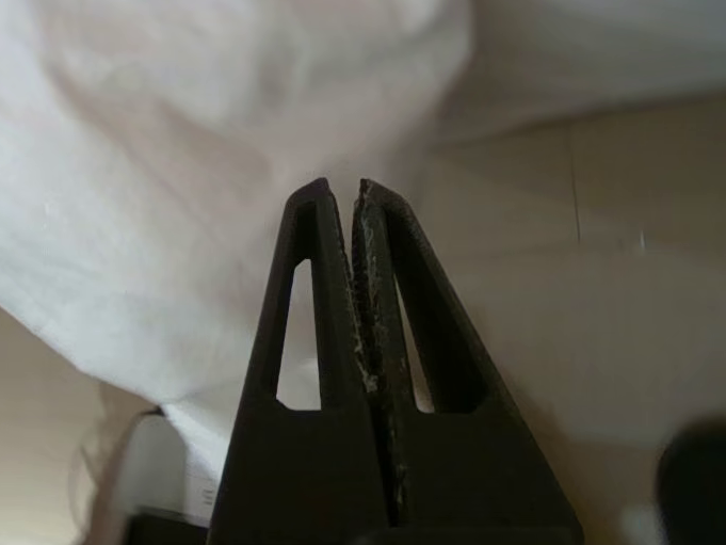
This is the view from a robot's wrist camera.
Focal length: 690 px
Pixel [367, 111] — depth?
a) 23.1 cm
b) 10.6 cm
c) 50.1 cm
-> a
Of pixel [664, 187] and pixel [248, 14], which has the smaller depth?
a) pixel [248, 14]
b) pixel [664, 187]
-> a
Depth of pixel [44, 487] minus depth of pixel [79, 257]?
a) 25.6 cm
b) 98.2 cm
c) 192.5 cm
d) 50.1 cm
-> b
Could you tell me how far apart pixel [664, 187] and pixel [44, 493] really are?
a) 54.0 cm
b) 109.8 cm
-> b
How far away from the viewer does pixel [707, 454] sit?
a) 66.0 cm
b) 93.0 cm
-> a
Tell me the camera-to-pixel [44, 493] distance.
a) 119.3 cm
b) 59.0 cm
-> a
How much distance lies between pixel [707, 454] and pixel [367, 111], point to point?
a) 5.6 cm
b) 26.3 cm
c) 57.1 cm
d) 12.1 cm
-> c
